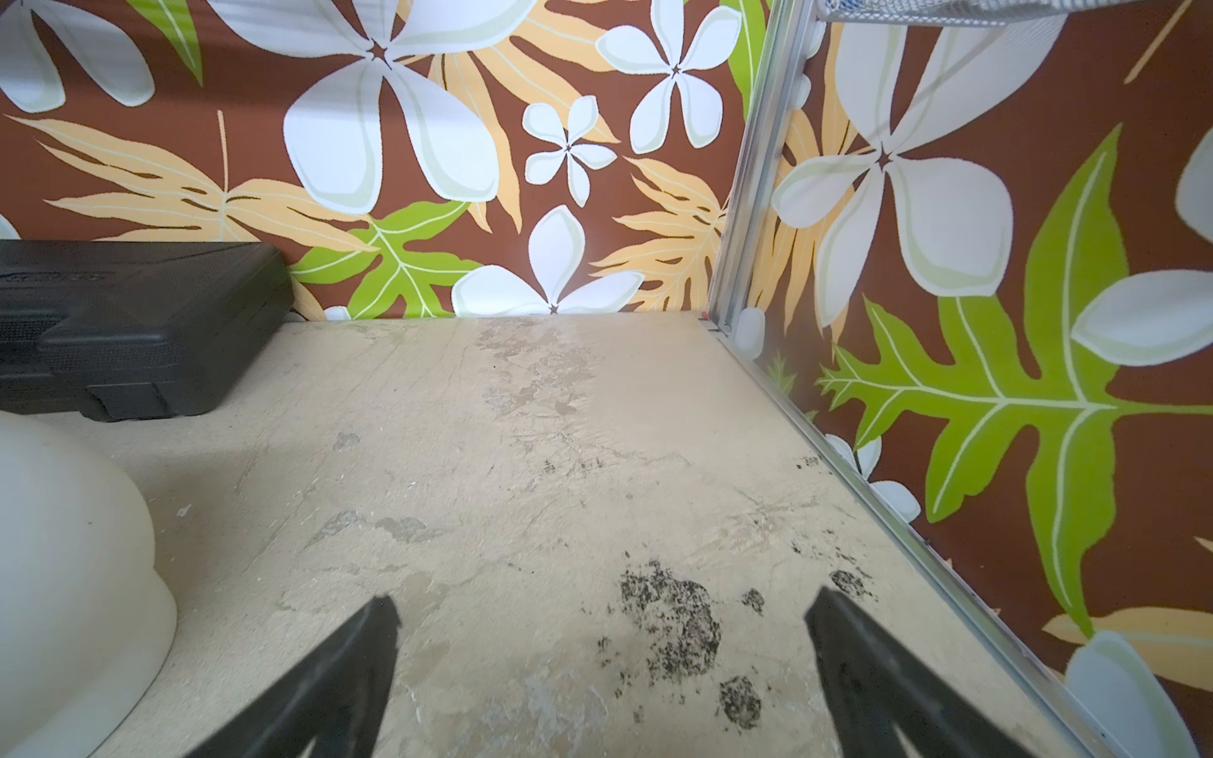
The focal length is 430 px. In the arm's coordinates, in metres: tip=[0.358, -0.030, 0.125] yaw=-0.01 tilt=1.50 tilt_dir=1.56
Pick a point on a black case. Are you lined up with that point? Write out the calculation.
Black case: pixel (136, 327)
Spot straight below the gripper: below the picture
Offset right in the picture ≈ -0.290 m
Offset up in the picture ≈ 0.182 m
Picture right, in the arm's axes = (cos(yaw), sin(yaw)) = (cos(-0.01), sin(-0.01)) = (1.000, -0.010)
Picture up, in the arm's axes = (-sin(yaw), cos(yaw)) = (0.010, 1.000)
Move = offset right × picture right + offset up × picture up = -0.290 × (1.000, -0.010) + 0.182 × (0.010, 1.000) = (-0.288, 0.185) m
Target = tip + move = (0.358, -0.030) + (-0.288, 0.185) = (0.070, 0.155) m
Distance to move = √((-0.288)² + 0.185²) = 0.342 m
Lined up (within 0.02 m)? 0.342 ≥ 0.02, so no
